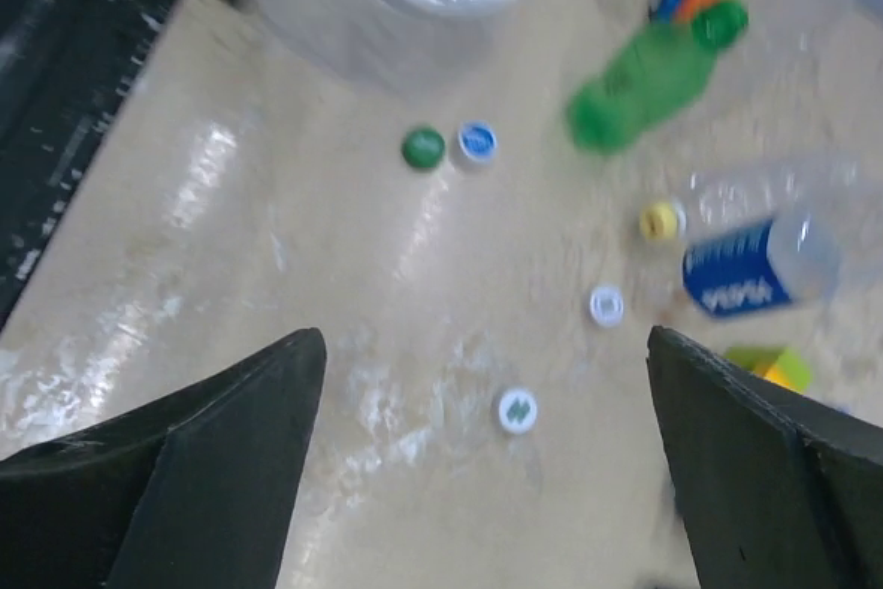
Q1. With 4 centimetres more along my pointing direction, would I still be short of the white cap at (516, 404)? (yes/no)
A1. Yes

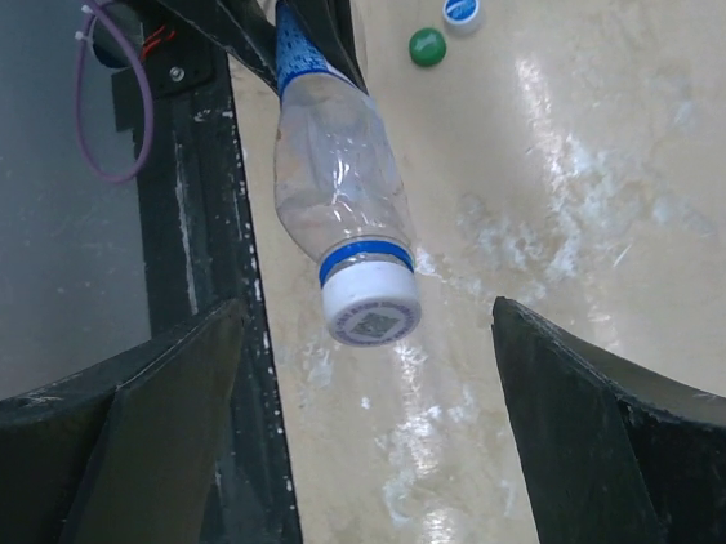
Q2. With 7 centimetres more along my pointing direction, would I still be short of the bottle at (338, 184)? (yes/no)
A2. No

